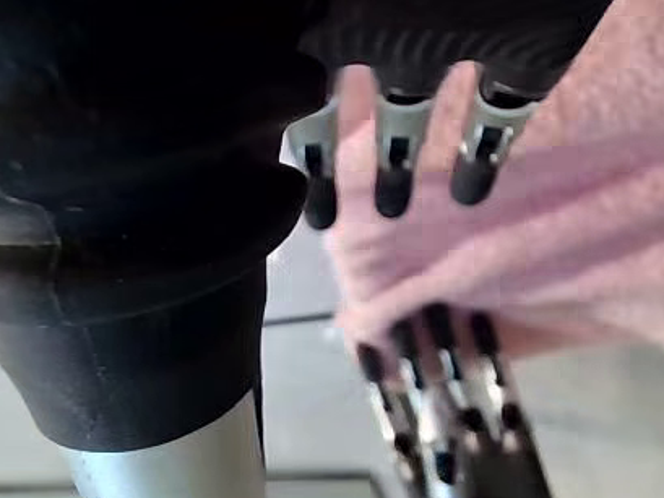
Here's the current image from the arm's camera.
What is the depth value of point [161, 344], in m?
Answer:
0.061
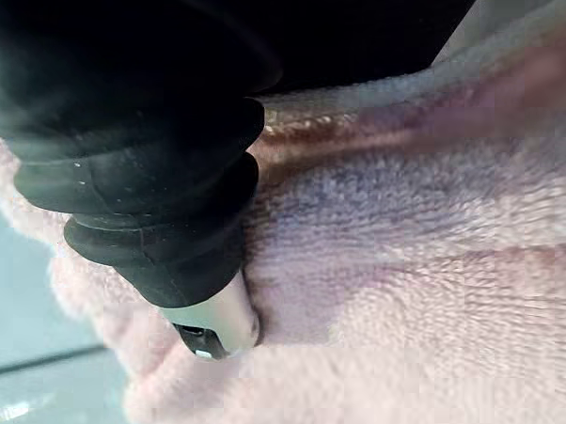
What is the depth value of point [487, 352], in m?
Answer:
0.085
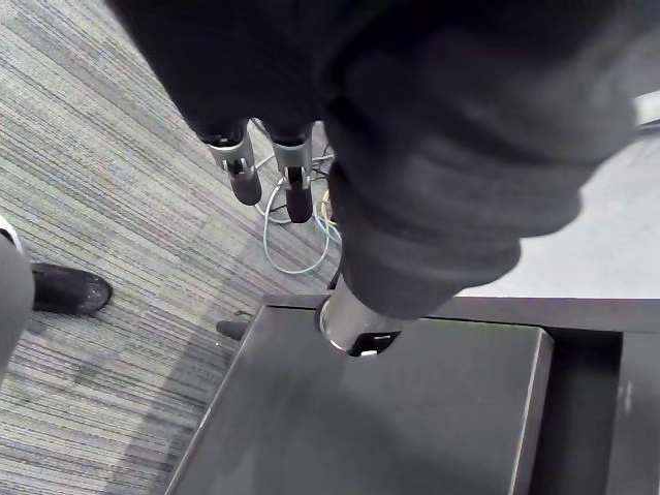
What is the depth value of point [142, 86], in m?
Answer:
0.605
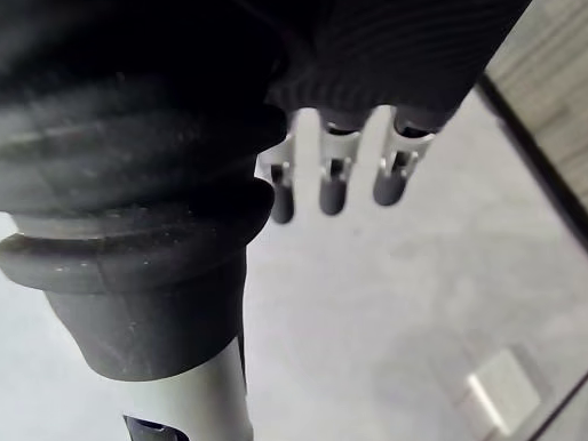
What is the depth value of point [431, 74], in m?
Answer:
0.087
